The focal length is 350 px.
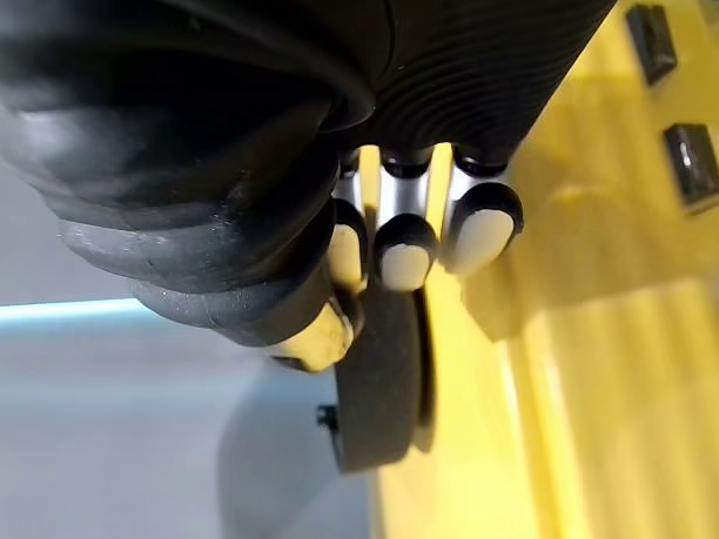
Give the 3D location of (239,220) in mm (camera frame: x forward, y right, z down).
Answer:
(55, -19, -8)

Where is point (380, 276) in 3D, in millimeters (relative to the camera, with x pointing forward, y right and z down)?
(114, 7, 2)

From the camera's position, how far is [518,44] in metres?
0.06

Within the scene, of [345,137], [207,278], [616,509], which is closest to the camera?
[207,278]

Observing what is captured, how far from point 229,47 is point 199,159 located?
0.01 metres

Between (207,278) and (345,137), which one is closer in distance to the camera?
(207,278)

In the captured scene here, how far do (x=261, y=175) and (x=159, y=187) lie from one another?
0.01m

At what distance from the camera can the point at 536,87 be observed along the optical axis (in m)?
0.07

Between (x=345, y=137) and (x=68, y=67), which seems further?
(x=345, y=137)

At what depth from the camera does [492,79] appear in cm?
7.1

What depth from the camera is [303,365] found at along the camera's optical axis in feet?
0.34

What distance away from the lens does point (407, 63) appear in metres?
0.07

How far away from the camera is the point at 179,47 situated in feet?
0.13

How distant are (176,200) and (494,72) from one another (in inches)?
2.39

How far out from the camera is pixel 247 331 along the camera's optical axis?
2.89 inches

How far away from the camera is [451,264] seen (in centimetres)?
11.8

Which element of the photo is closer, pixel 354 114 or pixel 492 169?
pixel 354 114

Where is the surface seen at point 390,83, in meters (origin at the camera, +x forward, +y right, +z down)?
(0.070, 0.006, -0.035)

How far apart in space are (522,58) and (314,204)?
45mm

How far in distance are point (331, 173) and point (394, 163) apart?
3.7cm

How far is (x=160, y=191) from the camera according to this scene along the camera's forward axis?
0.147 ft

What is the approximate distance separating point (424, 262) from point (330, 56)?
7.0 centimetres

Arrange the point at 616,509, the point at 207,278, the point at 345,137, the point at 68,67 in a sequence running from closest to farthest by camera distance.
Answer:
the point at 68,67 → the point at 207,278 → the point at 345,137 → the point at 616,509
